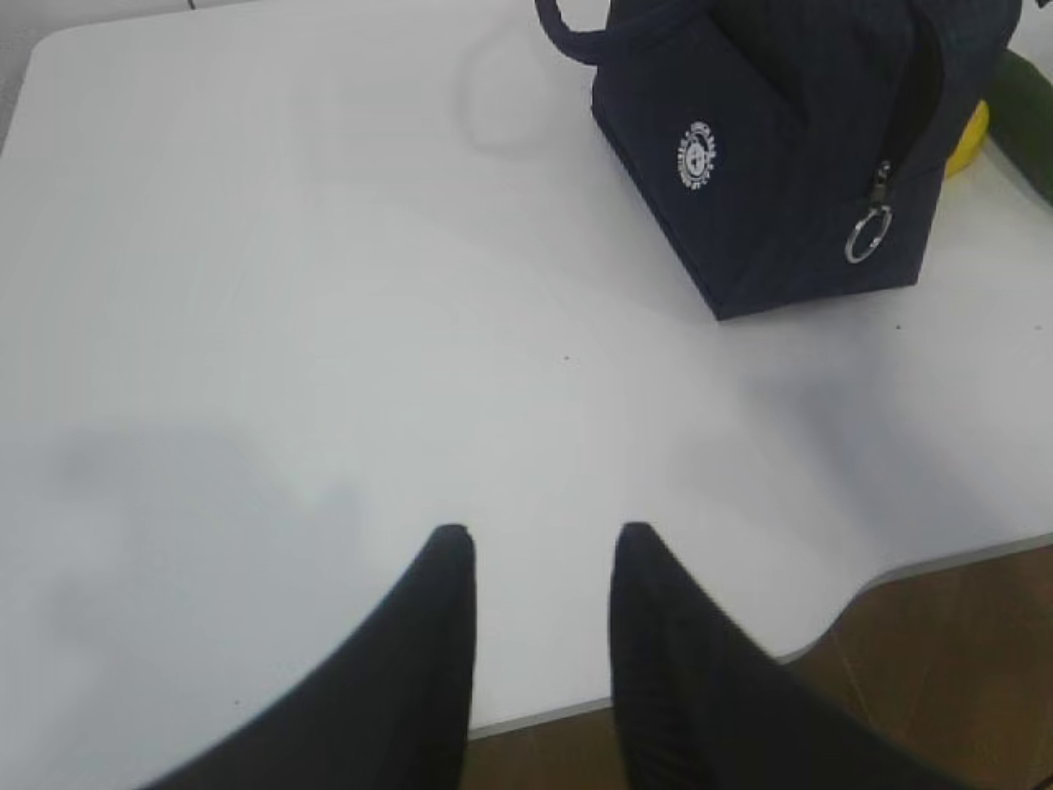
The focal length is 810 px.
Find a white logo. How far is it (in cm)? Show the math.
Location: (696, 157)
Edges: (697, 122), (697, 188)
Size in the image = 188 - 122 = 66 px
Real size ≈ 3.5 cm
Distance from the camera = focal length · real size / size in the image = 810 · 3.5 / 66 = 43.0 cm
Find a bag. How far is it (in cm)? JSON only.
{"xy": [783, 132], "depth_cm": 38.5}
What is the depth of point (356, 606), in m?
0.373
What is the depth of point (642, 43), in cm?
44.8
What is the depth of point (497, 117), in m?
0.595
